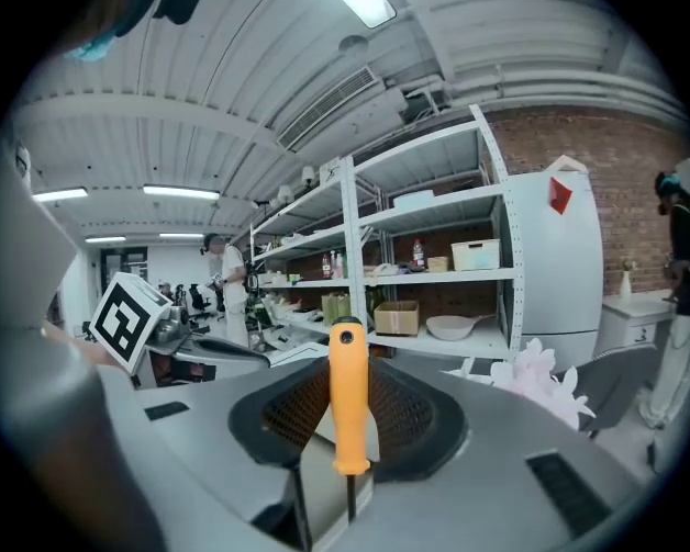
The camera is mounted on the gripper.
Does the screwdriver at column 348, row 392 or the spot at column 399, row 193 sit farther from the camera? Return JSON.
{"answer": "spot at column 399, row 193"}
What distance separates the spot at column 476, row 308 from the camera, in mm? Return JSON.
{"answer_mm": 1183}
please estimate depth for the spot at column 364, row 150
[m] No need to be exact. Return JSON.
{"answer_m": 1.67}
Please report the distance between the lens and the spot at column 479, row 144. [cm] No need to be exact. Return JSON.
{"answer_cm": 74}
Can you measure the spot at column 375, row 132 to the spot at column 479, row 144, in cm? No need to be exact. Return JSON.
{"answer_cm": 115}
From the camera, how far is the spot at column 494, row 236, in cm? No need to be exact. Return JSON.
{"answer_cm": 102}
